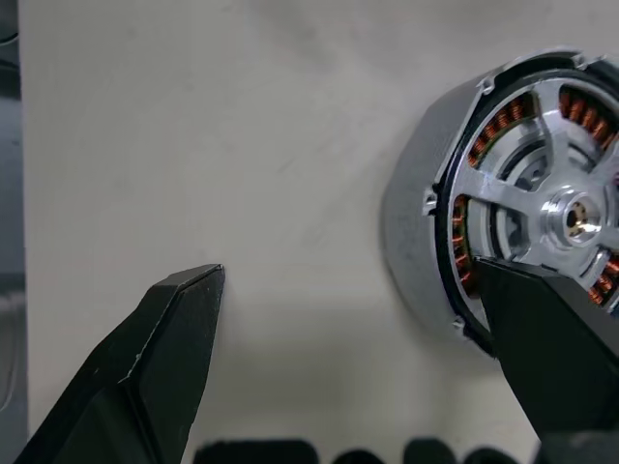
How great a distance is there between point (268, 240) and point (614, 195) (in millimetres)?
108

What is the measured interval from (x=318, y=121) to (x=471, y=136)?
0.046m

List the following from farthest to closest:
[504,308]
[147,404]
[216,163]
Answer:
1. [216,163]
2. [504,308]
3. [147,404]

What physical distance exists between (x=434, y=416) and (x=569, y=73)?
11.4cm

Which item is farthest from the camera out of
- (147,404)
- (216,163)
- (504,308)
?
(216,163)

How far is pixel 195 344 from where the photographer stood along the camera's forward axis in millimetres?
81

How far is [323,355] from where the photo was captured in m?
0.121

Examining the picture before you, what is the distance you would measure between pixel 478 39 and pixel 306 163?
0.081m

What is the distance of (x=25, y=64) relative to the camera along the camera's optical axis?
0.104 meters

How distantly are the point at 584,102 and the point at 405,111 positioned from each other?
0.053 meters

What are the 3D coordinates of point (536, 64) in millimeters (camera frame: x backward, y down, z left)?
(-107, -48, -66)

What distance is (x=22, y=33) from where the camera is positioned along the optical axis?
0.104 metres

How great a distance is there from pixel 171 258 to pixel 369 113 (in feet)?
0.257

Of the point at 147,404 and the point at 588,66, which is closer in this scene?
the point at 147,404

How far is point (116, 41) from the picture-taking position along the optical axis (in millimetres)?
108

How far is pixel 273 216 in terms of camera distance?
11.8 cm

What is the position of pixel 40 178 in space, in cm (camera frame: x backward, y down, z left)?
(-10.4, -1.5, 7.2)

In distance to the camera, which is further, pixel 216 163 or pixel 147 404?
pixel 216 163

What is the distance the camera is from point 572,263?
114 millimetres

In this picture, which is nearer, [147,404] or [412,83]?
[147,404]

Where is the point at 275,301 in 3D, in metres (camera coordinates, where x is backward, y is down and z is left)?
(-0.118, 0.021, 0.009)

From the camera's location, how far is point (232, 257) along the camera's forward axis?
0.115 meters

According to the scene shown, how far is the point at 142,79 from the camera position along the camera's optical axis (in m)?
0.109
